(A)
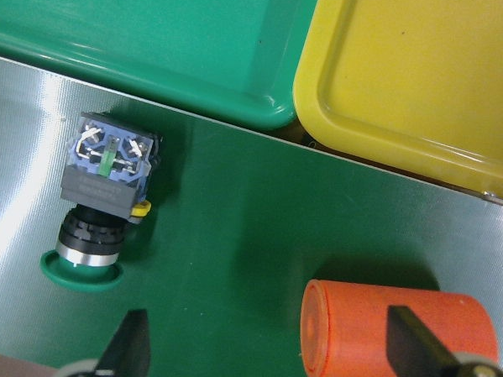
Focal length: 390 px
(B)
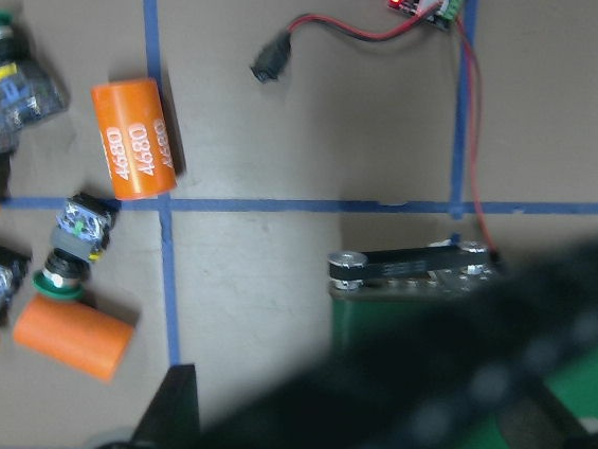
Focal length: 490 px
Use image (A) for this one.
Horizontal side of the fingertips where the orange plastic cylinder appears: right
